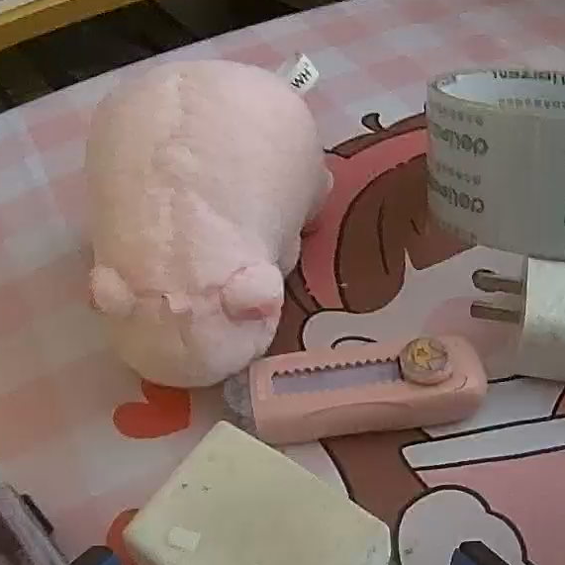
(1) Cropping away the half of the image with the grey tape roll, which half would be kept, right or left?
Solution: Left
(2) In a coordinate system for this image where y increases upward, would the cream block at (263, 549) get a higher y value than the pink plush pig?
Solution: No
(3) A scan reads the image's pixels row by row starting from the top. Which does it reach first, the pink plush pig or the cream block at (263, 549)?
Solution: The pink plush pig
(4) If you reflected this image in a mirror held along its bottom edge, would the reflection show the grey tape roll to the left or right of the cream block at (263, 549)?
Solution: Right
